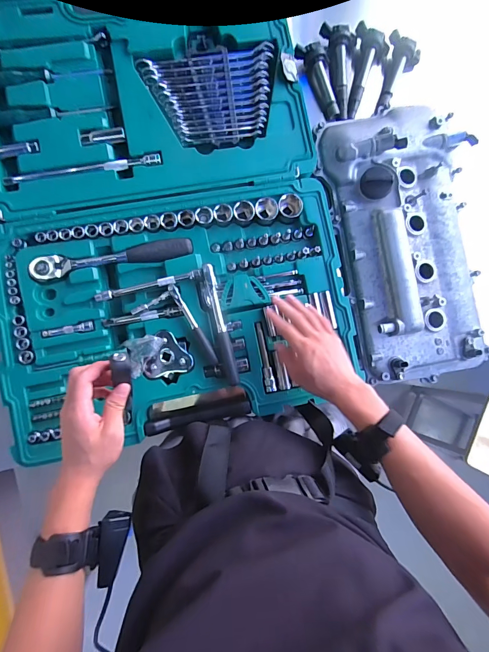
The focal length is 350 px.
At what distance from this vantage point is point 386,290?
1.941 feet

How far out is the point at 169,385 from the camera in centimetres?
54.6

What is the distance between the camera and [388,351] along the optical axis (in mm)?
603

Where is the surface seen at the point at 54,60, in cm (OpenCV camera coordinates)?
(-31.0, -43.4, 56.8)

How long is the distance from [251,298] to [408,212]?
325 millimetres

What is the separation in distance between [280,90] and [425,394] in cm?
127.1

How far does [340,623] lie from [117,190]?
2.002 feet

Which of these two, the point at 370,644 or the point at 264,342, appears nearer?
the point at 370,644

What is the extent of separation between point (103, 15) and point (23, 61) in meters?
0.151

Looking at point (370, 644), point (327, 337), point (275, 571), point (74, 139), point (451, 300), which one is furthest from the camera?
point (451, 300)

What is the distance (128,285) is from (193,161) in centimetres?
23.3

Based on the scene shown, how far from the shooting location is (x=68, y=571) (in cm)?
35.8

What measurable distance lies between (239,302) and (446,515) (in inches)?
15.01

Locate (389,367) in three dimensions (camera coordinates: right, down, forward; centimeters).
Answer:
(24.9, 7.1, 59.7)

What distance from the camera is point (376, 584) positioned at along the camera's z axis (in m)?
0.282

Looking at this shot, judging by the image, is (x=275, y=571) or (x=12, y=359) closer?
(x=275, y=571)

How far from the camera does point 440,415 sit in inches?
60.07

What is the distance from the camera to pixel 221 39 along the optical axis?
600mm

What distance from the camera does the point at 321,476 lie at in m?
0.418

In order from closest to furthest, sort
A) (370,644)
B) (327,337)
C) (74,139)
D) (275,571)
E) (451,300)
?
(370,644) < (275,571) < (327,337) < (74,139) < (451,300)

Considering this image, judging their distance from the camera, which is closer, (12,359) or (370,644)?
(370,644)

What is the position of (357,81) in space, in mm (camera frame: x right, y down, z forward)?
(213, -461, 653)

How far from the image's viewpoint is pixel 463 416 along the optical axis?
4.758ft
